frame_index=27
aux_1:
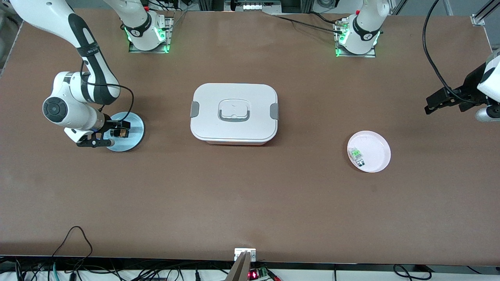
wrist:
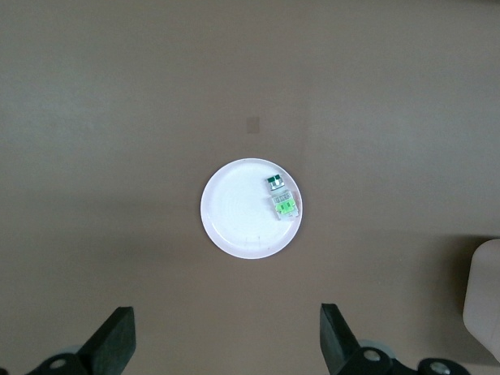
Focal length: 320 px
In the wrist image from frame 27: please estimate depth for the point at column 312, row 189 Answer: 22.9 inches.
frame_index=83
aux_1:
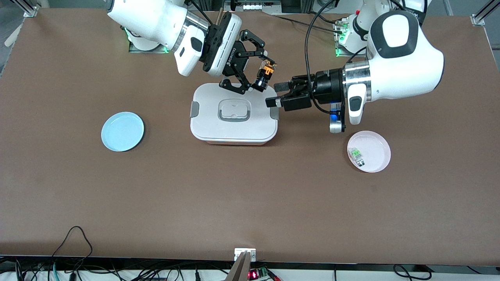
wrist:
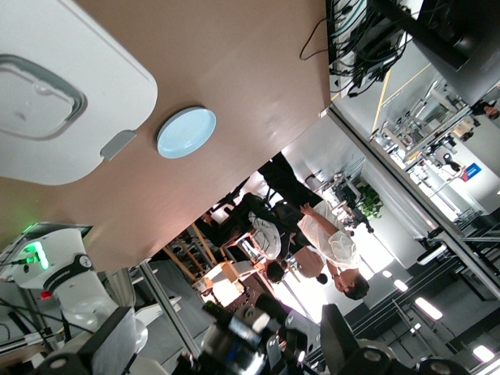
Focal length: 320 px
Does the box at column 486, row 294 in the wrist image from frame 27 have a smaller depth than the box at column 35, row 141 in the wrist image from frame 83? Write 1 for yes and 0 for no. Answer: 0
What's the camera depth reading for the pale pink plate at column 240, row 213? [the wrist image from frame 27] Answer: 23.0 inches.
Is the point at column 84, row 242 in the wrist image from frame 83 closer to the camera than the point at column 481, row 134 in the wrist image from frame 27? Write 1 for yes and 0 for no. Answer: 0
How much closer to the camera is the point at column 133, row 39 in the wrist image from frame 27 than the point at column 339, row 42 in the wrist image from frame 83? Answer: 18.6 inches.
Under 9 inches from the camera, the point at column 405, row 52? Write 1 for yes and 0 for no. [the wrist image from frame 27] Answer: 0
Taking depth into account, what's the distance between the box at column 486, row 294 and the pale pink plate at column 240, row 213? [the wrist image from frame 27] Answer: 17.6 inches.
